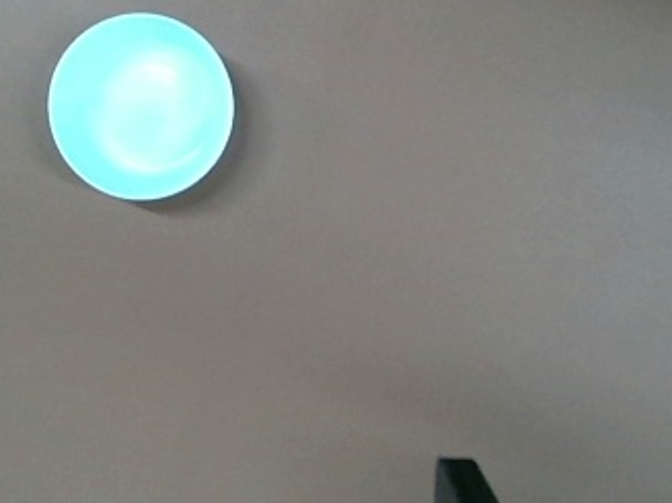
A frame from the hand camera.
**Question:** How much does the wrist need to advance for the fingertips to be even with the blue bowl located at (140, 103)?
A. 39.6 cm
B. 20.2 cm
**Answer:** A. 39.6 cm

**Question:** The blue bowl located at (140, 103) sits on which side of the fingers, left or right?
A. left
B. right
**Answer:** A. left

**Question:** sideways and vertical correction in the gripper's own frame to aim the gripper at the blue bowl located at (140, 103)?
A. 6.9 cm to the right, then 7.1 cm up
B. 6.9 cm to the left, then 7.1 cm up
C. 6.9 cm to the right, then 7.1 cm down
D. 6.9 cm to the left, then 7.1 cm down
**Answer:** B. 6.9 cm to the left, then 7.1 cm up

